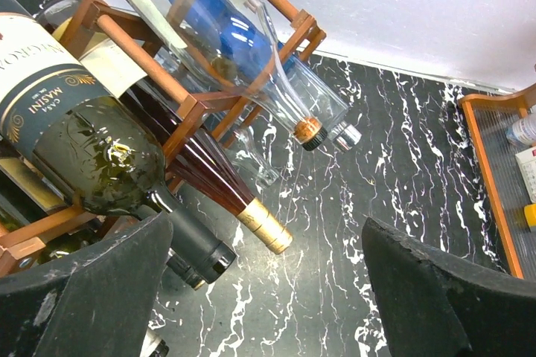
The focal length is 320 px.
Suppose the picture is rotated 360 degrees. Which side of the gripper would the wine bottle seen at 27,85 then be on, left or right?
Left

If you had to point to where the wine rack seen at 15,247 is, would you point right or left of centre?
Left

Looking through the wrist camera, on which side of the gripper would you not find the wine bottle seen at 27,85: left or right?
Right

